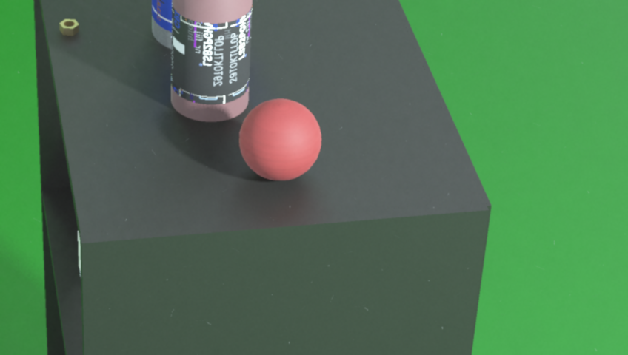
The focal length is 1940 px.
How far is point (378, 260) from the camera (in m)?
1.34
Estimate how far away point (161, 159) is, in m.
1.36
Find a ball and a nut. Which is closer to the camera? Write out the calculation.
Ball: pixel (280, 139), depth ≈ 131.1 cm
Nut: pixel (69, 27), depth ≈ 148.2 cm
Compare the depths: 131.1 < 148.2
Closer: ball
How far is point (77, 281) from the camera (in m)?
1.62
